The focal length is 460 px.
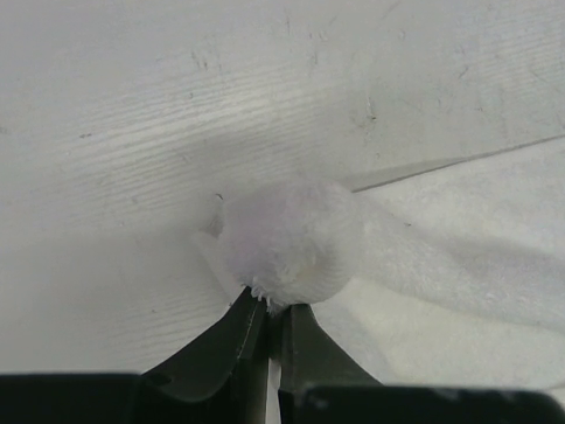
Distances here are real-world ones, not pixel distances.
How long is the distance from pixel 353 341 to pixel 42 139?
0.20m

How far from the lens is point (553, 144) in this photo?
0.28 meters

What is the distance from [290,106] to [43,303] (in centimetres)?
16.8

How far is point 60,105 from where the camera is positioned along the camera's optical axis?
23.3 cm

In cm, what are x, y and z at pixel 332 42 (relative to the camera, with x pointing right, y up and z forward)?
(2.7, 9.0, 25.1)

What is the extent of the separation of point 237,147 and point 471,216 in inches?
5.75

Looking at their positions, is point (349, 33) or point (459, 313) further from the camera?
point (459, 313)

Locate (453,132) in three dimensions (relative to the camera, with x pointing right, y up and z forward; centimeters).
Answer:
(10.0, 4.6, 26.8)

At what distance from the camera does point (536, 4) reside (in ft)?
0.88

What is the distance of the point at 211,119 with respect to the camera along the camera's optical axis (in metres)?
0.24

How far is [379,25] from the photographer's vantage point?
254 millimetres

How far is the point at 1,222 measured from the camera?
0.769ft

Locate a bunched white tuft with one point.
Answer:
(288, 243)

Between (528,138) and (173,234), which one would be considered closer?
(173,234)

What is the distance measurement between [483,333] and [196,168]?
0.673 ft

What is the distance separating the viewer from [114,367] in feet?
0.83

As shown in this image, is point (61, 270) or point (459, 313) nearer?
point (61, 270)

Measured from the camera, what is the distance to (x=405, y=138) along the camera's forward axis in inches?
10.39
